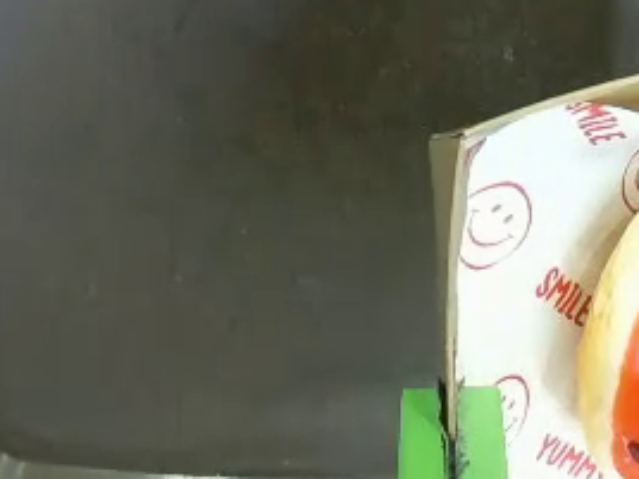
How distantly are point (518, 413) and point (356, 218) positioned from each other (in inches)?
5.38

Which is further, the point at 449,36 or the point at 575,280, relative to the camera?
the point at 449,36

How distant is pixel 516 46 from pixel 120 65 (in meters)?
0.128

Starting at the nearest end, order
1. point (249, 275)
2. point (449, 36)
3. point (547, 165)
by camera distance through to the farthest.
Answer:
point (547, 165) < point (449, 36) < point (249, 275)

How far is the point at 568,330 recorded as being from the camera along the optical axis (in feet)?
0.520

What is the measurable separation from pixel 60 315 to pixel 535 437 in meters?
0.201

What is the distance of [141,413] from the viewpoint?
32.6cm

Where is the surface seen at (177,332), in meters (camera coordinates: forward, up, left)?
(0.311, -0.034, 0.052)

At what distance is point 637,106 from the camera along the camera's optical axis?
0.145 metres

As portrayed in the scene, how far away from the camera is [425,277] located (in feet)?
0.978

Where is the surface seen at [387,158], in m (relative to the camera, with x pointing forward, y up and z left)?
(0.282, 0.026, -0.022)

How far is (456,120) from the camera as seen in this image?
275mm

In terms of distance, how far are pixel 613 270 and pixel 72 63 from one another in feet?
0.634

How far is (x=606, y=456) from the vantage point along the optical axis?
0.523 ft

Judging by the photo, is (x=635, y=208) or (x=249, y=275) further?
(x=249, y=275)

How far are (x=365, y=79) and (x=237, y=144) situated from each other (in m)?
0.047

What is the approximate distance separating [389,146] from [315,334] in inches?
2.94

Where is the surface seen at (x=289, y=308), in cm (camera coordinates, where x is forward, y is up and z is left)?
(30.5, -2.4, 1.1)

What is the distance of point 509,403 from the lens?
0.160 m

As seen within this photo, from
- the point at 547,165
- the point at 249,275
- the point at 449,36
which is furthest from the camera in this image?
the point at 249,275

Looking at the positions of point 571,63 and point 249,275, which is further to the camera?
point 249,275

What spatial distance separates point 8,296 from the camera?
1.014ft

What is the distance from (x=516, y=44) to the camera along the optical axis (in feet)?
0.867
